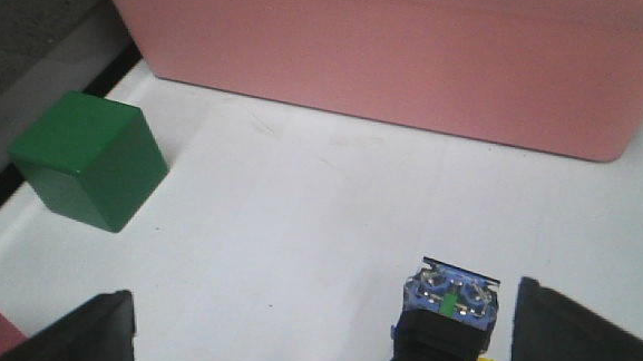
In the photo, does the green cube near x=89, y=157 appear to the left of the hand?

Yes.

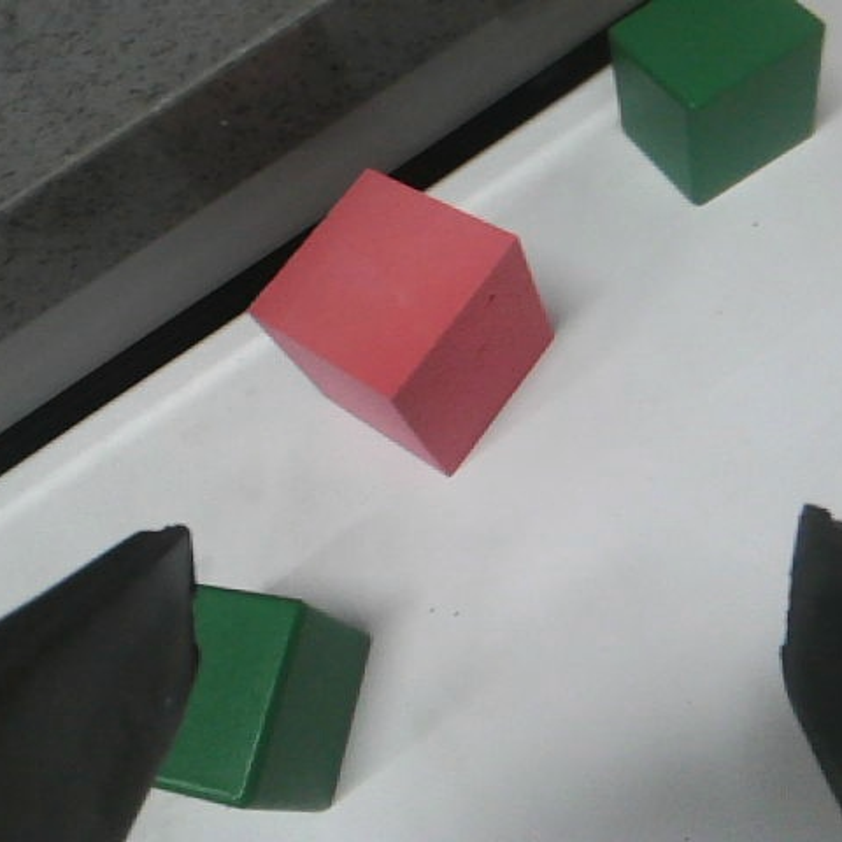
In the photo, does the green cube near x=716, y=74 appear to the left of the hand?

No.

